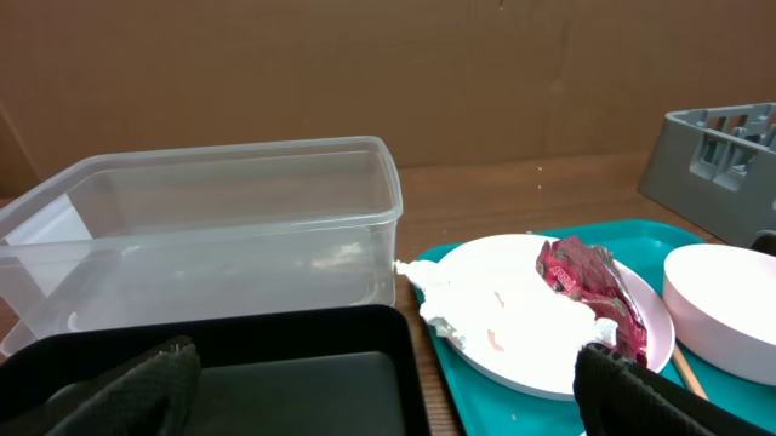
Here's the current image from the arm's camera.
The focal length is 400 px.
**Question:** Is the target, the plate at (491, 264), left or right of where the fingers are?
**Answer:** right

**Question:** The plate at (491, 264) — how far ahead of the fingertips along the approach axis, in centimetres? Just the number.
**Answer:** 25.5

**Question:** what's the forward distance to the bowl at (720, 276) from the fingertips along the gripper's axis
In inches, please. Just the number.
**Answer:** 7.9

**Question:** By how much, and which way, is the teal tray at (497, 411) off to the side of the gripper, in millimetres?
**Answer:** right: 73

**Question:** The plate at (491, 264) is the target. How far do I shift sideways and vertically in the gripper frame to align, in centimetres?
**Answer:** right: 10.0, down: 13.7

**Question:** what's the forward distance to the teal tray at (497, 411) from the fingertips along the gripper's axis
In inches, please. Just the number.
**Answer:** 4.2

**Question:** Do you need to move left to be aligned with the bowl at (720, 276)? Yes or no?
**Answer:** No

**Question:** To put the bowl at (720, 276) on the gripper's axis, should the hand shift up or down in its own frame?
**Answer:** down

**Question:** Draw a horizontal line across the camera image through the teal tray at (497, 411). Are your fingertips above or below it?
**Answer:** Above

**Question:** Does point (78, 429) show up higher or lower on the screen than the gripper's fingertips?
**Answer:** Lower

